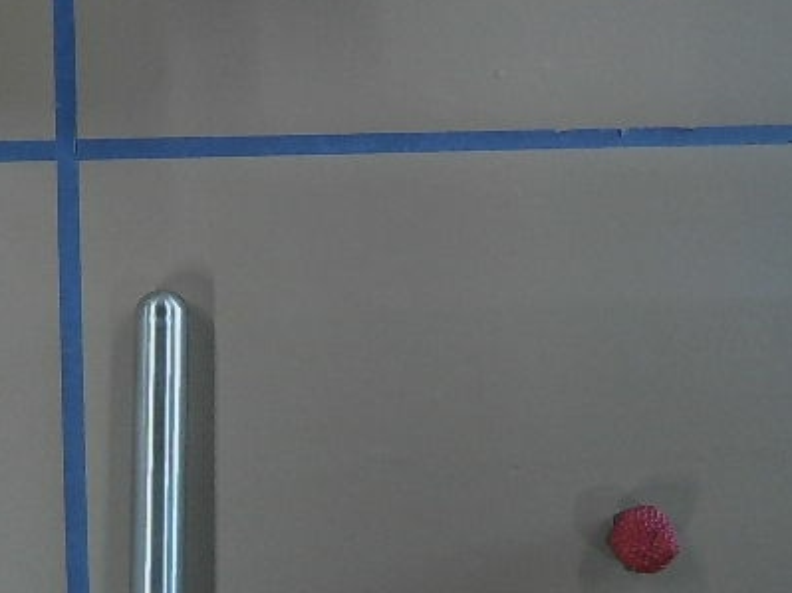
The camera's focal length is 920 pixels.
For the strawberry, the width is 1.2 inches.
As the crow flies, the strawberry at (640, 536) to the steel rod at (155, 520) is 8.6 inches.
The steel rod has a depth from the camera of 16.1 inches.
